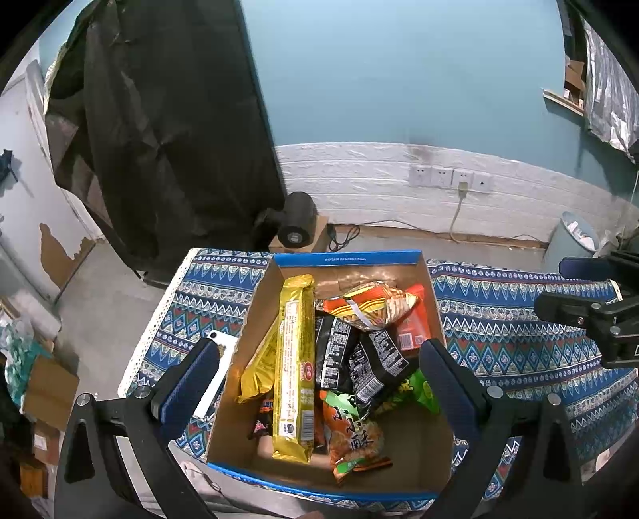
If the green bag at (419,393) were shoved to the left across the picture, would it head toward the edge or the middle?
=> the middle
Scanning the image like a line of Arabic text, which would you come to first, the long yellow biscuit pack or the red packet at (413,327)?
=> the red packet
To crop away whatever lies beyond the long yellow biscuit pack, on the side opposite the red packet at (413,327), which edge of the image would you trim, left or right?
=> left
